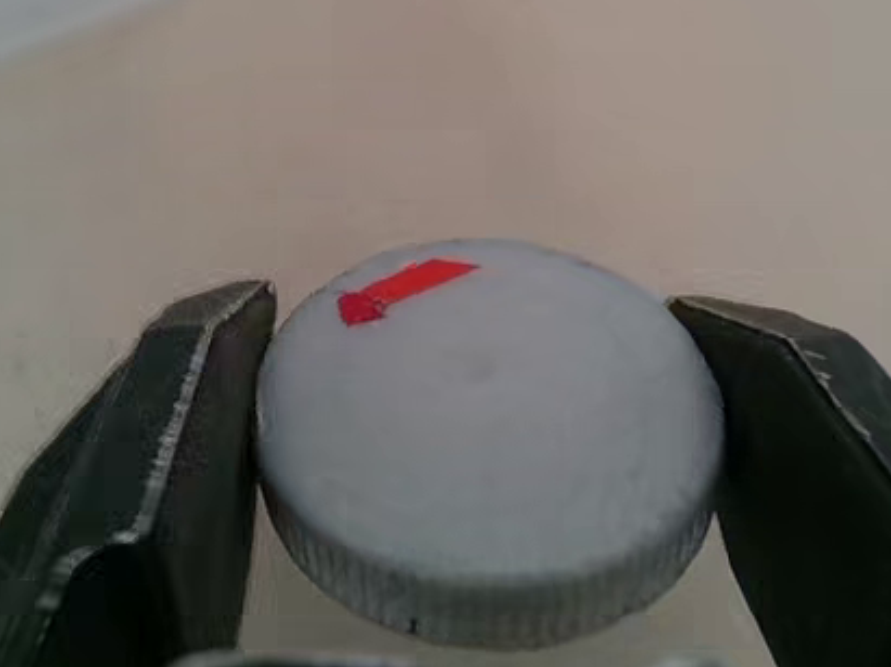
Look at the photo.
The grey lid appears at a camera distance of 3 inches.
